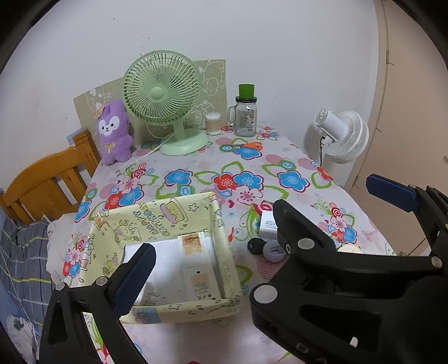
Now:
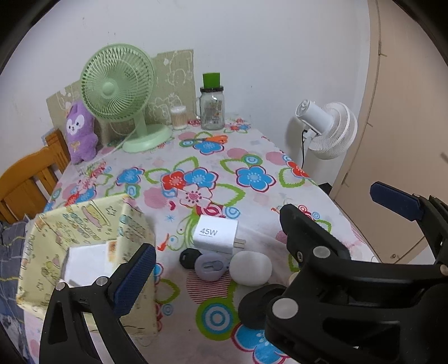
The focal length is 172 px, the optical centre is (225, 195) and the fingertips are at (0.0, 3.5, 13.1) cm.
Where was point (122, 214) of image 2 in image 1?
[216, 209]
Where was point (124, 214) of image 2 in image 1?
[217, 209]
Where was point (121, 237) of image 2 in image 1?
[222, 227]
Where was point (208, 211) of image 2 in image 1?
[264, 207]
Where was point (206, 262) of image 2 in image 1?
[272, 247]
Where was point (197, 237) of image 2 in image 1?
[263, 228]
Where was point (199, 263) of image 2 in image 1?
[266, 249]
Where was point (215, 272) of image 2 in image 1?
[280, 254]
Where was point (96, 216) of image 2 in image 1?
[175, 212]
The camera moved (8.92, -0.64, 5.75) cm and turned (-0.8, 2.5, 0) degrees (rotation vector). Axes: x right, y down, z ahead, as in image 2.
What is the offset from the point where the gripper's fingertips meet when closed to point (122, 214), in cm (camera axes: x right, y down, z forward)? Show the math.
In image 1: (216, 209)
Lens distortion: too large to triangulate
Depth by eye ≈ 16.0 cm
Right of the camera ≈ -11.0 cm
Down from the camera ≈ 2.1 cm
From the fingertips = (right, down, depth) − fingertips = (-11.0, 2.1, 16.0) − (0.0, 3.5, 13.1) = (-11.0, -1.4, 2.9) cm
Between the fingers? no
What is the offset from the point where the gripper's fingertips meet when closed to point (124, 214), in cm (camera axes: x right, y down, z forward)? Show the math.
In image 1: (217, 209)
Lens distortion: too large to triangulate
Depth by eye ≈ 16.1 cm
Right of the camera ≈ -10.9 cm
Down from the camera ≈ 2.0 cm
From the fingertips = (right, down, depth) − fingertips = (-10.9, 2.0, 16.1) − (0.0, 3.5, 13.1) = (-10.9, -1.5, 3.0) cm
Between the fingers? no
